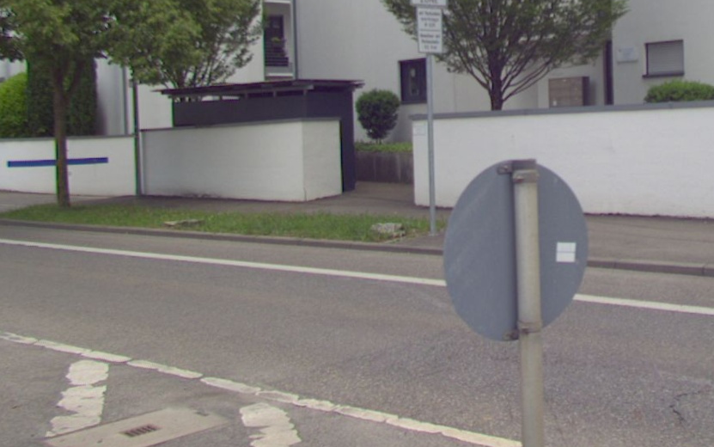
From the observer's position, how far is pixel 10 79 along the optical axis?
3308 cm

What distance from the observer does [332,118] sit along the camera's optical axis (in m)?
18.3

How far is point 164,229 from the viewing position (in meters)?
14.8

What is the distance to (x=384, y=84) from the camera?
896 inches

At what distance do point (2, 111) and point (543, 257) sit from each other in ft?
89.5

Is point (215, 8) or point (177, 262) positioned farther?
point (215, 8)

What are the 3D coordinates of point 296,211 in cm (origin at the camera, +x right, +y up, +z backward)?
(-98, 21, -1503)

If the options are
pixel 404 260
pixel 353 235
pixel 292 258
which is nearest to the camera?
pixel 404 260

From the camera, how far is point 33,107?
31.7 metres

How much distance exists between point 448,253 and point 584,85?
36.8ft

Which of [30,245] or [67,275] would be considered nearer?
[67,275]

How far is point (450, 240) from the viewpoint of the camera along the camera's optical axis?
11216mm

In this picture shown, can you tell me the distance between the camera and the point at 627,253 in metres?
9.20

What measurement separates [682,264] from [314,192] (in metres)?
10.6

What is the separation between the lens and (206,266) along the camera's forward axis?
10832 millimetres

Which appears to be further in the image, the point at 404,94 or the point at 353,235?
the point at 404,94

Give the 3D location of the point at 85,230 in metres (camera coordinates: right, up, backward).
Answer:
(-4.75, -0.08, -16.42)

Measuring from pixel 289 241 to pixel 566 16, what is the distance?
589 cm

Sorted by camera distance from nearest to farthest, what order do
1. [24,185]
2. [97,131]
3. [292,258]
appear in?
[292,258] < [24,185] < [97,131]

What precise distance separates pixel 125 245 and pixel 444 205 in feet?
17.0

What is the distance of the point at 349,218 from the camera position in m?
13.5

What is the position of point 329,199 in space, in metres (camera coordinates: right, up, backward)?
(-0.51, 0.48, -17.80)

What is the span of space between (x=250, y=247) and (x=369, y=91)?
971 cm
